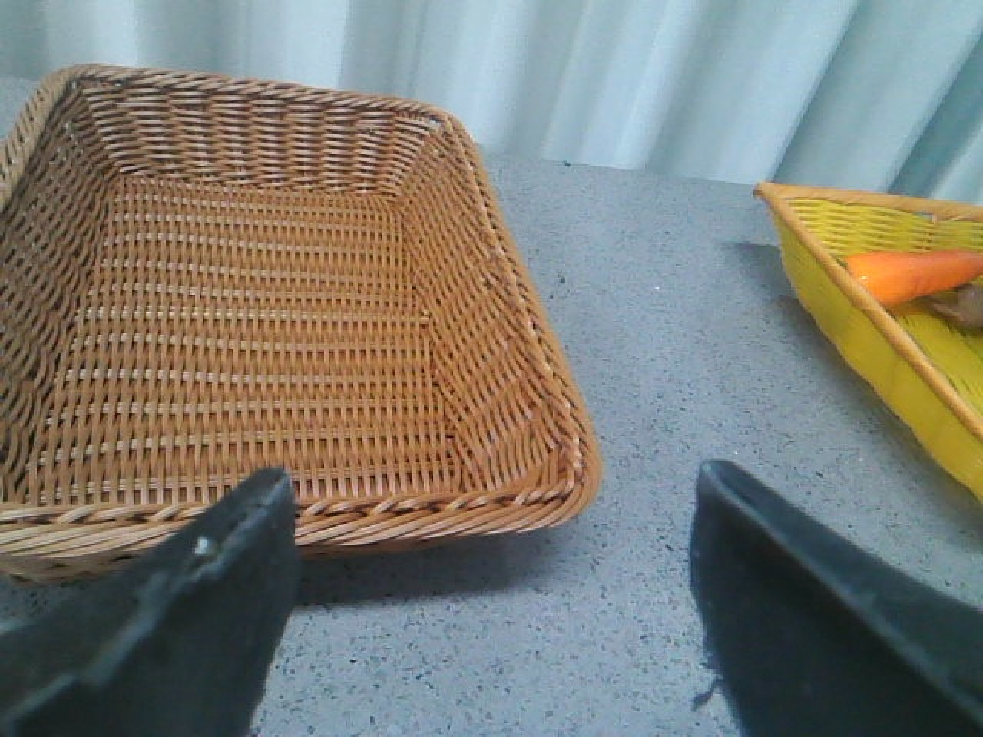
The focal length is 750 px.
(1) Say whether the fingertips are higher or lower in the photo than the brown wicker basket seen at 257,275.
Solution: In the photo, the fingertips appear lower than the brown wicker basket seen at 257,275.
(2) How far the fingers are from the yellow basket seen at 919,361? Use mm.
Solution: Looks like 355 millimetres.
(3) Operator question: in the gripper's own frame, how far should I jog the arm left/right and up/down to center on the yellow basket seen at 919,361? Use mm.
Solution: Shift 224 millimetres right and 78 millimetres down.
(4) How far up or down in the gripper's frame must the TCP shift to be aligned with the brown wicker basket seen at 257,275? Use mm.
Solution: You'd move 38 millimetres down.
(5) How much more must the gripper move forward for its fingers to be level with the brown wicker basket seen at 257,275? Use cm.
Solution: It's 29.3 centimetres.
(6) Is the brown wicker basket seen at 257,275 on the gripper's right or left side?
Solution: I'd say left.
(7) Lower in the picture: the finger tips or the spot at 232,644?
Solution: In the picture, the spot at 232,644 appears lower than the finger tips.
